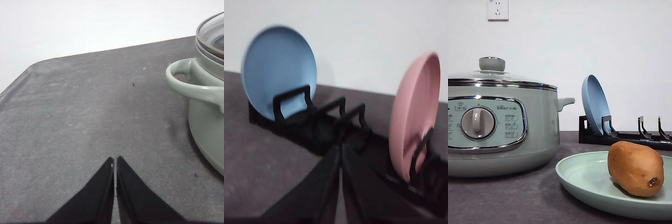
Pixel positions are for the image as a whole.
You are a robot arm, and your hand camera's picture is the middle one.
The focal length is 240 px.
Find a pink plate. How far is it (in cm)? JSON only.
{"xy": [415, 115], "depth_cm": 41.5}
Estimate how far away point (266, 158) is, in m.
0.410
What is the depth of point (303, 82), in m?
0.568
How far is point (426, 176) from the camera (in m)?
0.379
